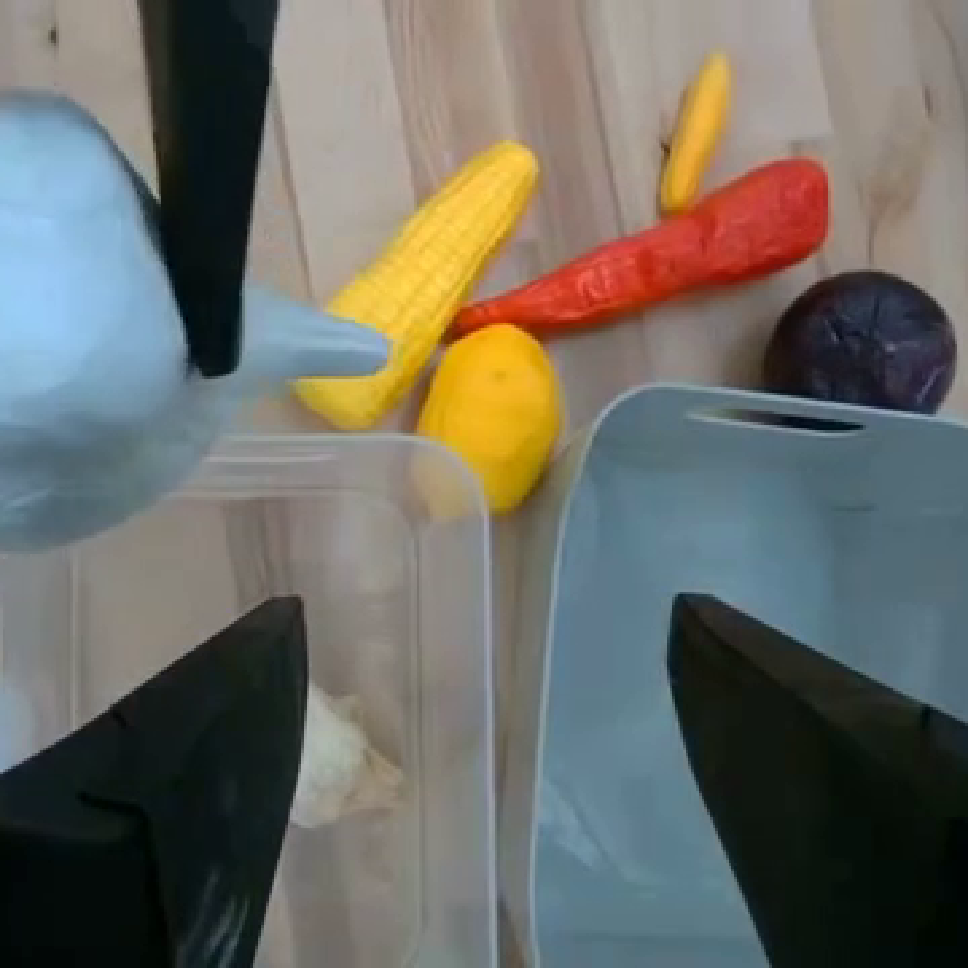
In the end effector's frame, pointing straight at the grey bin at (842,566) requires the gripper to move down.
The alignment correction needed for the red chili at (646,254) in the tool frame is 7.4 cm right and 2.6 cm up.
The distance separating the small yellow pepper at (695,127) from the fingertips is 28.9 cm.
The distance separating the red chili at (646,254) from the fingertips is 23.5 cm.
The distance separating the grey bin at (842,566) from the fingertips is 27.0 cm.
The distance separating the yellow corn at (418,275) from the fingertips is 20.1 cm.
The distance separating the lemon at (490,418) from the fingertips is 17.6 cm.
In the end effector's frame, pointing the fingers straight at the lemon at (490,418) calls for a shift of 1.6 cm right and 2.1 cm down.
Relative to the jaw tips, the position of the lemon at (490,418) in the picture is higher.
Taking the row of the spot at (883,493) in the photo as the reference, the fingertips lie below it.
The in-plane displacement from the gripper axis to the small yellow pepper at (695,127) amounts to 9.9 cm right and 6.9 cm up.
